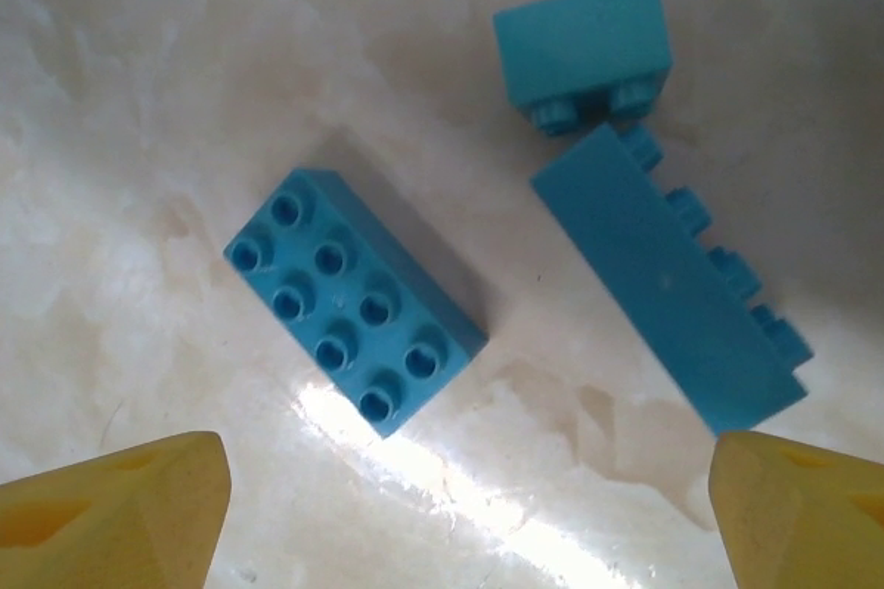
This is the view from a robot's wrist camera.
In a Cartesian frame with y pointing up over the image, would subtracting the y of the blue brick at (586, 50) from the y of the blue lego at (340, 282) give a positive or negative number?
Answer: negative
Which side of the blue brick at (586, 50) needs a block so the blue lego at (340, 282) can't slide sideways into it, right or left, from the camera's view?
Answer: left
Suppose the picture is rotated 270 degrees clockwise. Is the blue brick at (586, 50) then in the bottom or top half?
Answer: top
